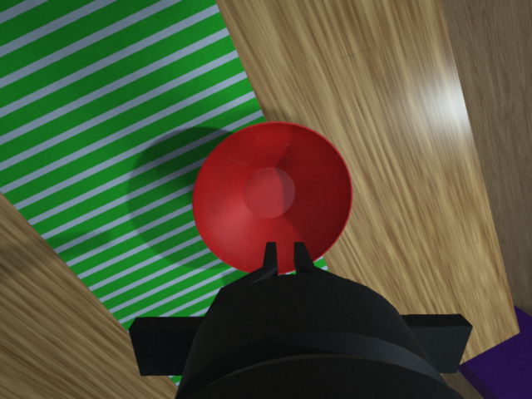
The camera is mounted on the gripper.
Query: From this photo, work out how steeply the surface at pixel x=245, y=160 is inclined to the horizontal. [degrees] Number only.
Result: 37
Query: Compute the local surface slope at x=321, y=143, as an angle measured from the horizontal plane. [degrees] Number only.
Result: 57
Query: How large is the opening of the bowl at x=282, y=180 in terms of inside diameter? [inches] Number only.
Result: 5
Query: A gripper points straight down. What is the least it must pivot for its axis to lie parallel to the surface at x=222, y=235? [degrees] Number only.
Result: 45
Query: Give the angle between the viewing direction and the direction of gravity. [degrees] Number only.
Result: 20
